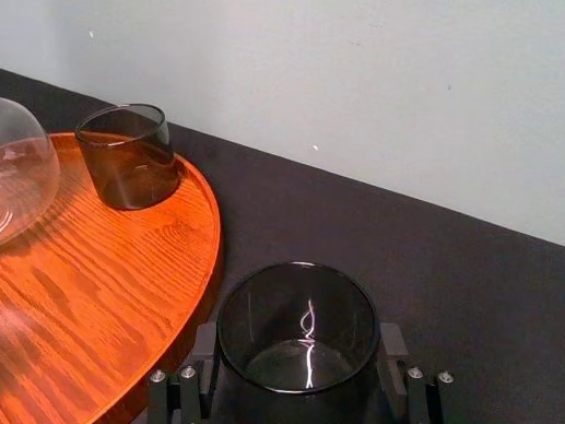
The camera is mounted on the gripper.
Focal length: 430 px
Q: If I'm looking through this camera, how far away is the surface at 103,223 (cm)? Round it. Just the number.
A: 33
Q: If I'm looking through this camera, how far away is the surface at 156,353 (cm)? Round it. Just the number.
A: 22
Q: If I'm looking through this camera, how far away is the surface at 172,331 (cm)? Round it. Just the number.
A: 24
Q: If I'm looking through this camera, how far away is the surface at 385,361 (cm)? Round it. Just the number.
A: 16
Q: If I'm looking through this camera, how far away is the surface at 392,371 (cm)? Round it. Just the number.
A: 16
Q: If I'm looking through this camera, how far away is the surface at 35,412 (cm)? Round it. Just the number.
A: 21
